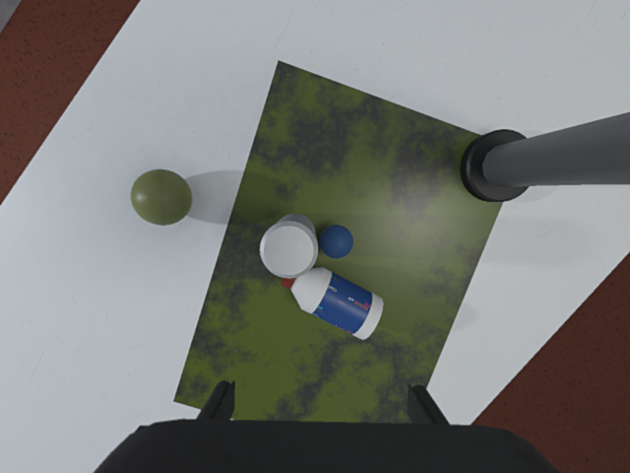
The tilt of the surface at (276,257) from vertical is 90°.
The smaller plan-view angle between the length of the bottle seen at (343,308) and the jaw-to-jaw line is 27°.
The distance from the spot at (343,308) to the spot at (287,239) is 5 inches.
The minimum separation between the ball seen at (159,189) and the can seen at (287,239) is 4 inches.
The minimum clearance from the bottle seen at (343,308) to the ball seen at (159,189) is 6 inches.
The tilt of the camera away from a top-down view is 7°.
